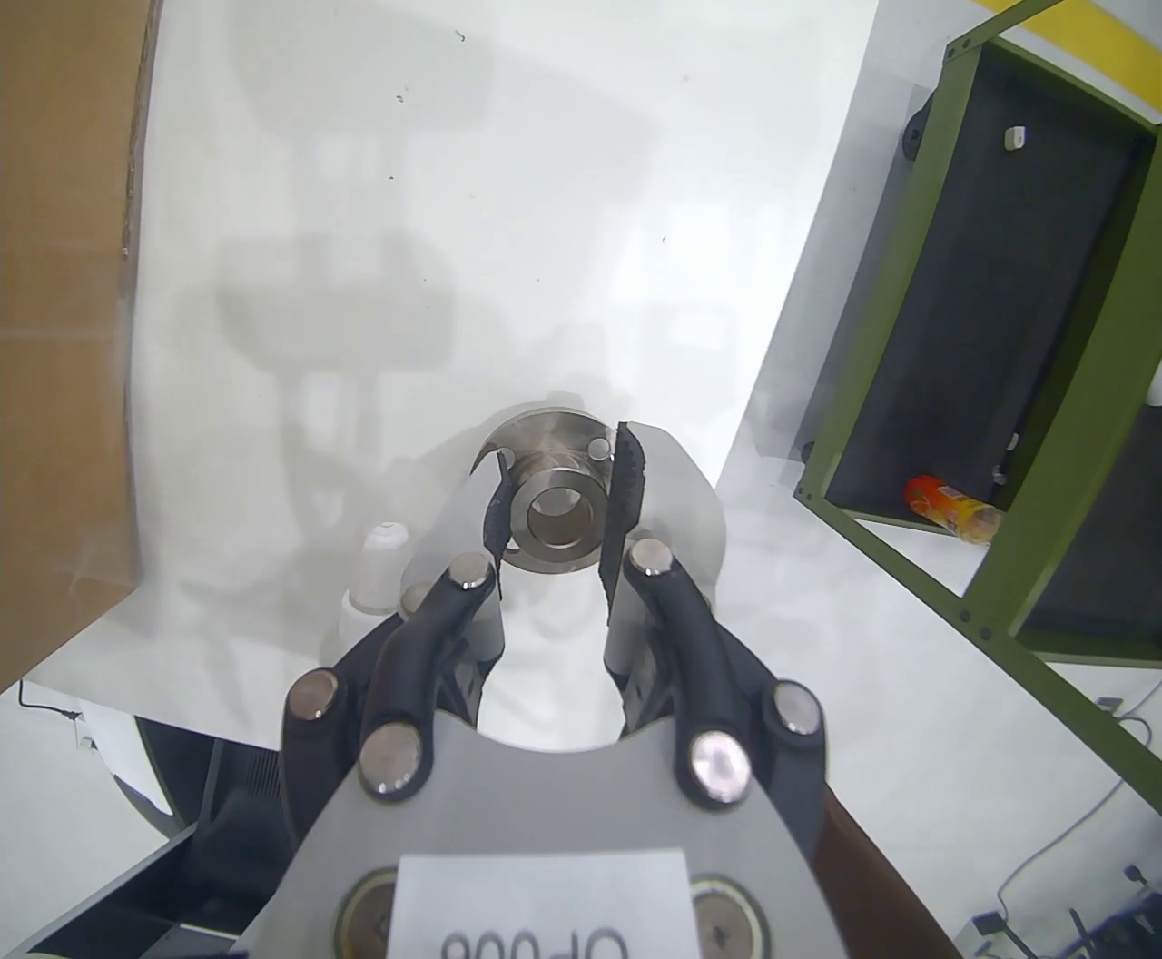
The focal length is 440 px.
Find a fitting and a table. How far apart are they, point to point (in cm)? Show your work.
Fitting: pixel (555, 521), depth ≈ 12.7 cm
Table: pixel (454, 227), depth ≈ 13.0 cm
Difference in the image plane ≈ 9.3 cm
Depth difference = 13.0 - 12.7 = 0.3 cm
Total distance = √(difference in the image plane² + depth difference²) = √(9.3² + 0.3²) = 9.3 cm
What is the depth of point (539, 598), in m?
0.168
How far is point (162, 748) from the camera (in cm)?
58.6
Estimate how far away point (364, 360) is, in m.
0.144
